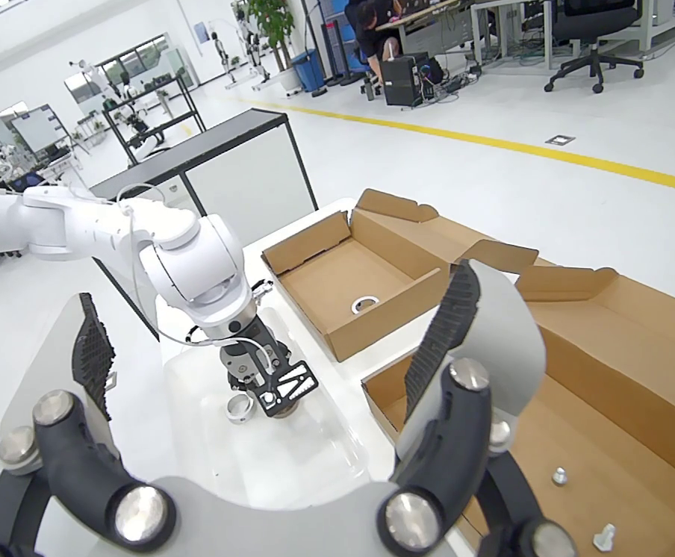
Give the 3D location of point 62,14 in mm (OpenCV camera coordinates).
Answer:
(-4140, -4021, 4616)

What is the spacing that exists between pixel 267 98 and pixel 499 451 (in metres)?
6.071

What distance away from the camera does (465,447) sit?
72mm

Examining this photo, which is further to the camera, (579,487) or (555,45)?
(555,45)

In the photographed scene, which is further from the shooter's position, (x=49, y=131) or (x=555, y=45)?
(x=49, y=131)

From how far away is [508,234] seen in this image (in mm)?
1860

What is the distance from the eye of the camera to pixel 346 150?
3343 millimetres

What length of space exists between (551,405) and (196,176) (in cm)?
98.7

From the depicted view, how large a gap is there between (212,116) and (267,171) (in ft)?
14.330

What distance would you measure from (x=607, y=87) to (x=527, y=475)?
3.407 meters

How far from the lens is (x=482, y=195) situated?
2.175 meters

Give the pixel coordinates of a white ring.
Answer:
(366, 302)

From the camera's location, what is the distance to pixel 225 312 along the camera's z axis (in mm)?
397

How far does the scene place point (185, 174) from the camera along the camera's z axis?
3.241ft

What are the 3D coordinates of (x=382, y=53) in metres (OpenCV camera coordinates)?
(0.470, -2.458, 3.936)

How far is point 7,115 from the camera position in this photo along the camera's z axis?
15.031ft

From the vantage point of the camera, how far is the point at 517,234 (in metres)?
1.843

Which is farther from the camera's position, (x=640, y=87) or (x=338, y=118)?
(x=338, y=118)
